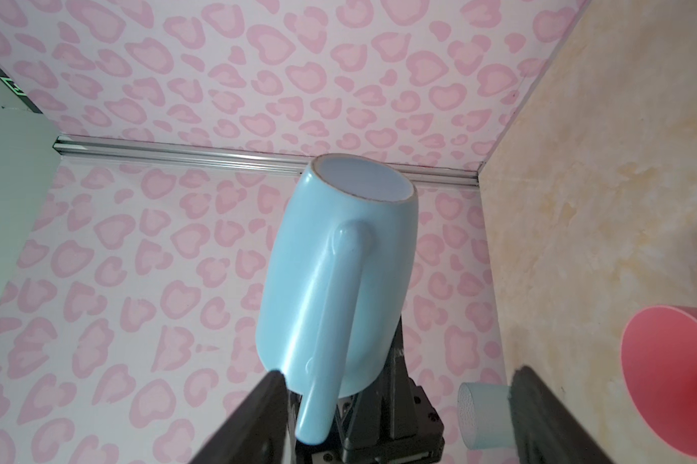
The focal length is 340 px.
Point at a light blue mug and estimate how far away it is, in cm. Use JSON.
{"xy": [338, 275], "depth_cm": 14.3}
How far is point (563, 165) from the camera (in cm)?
49.0
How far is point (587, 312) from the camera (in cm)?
42.7
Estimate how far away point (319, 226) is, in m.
0.155
